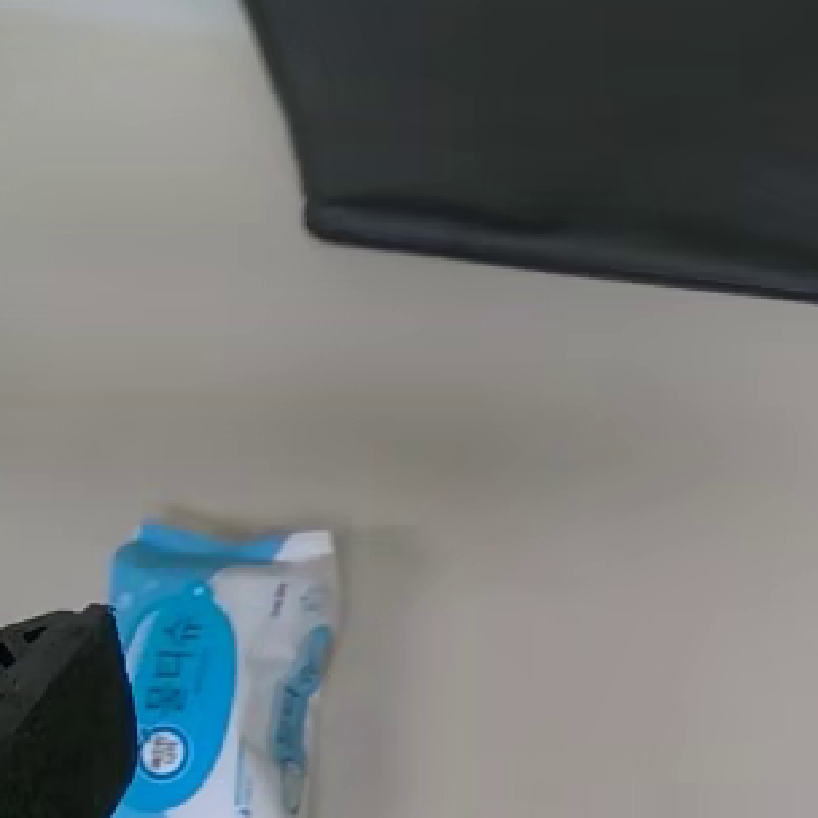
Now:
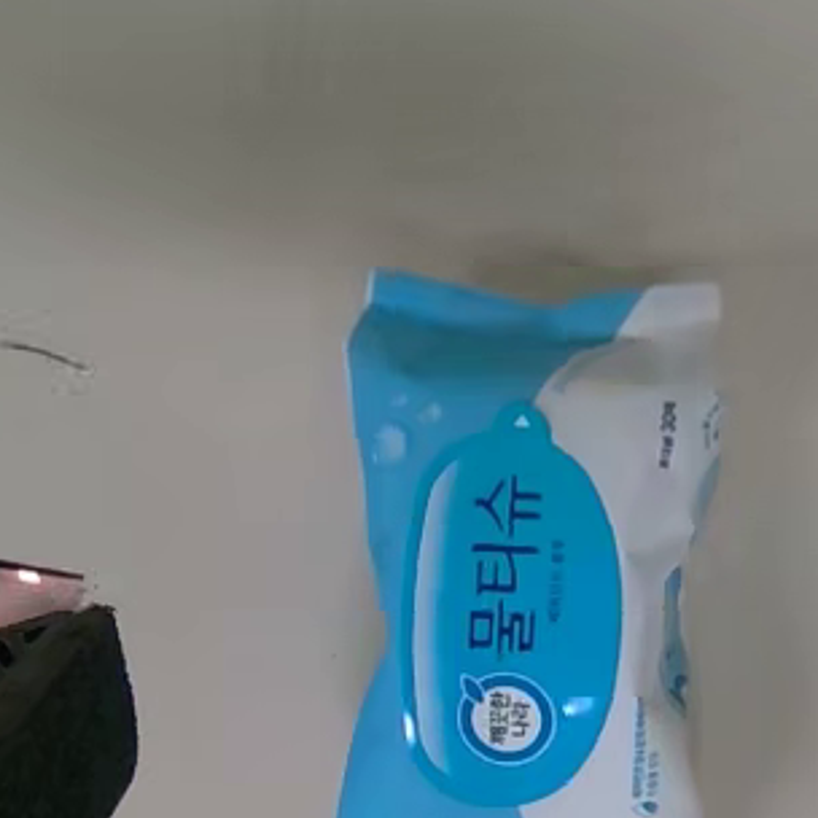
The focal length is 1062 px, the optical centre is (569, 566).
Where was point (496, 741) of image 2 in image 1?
[155, 766]
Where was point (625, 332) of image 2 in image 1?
[278, 558]
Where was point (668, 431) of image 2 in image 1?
[279, 598]
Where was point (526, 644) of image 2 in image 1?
[179, 707]
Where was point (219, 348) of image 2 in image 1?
[48, 573]
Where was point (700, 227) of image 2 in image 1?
[346, 514]
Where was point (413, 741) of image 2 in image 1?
hidden
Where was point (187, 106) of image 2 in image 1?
[56, 442]
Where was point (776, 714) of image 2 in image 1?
[369, 804]
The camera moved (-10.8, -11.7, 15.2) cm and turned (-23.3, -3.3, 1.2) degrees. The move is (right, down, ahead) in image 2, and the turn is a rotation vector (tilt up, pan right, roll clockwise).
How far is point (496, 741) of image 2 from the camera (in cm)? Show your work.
Match in image 1: (155, 766)
Lens distortion: small
Corrected for the turn = (155, 766) rotated by (23.3, 3.3, -1.2) degrees = (222, 336)
Parallax in y = 336 − 741 = -405 px
Pixels from centre = 336 − 566 = -230 px
Depth = (focal length × move down − pixels from centre × move ahead) ÷ parallax = (1062 × (-11.7) − (-230) × 15.2) ÷ (-405) = (-12425.4 − (-3496)) ÷ (-405) = -8929.4 ÷ (-405) = 22.0 cm
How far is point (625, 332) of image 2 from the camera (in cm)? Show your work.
Match in image 1: (278, 558)
Lens distortion: small
Corrected for the turn = (278, 558) rotated by (23.3, 3.3, -1.2) degrees = (316, 109)
Parallax in x = 316 − 625 = -309 px
Pixels from centre = 316 − 569 = -253 px
Depth = (focal length × move right − pixels from centre × move ahead) ÷ parallax = (1062 × (-10.8) − (-253) × 15.2) ÷ (-309) = (-11469.6 − (-3845.6)) ÷ (-309) = -7624 ÷ (-309) = 24.7 cm
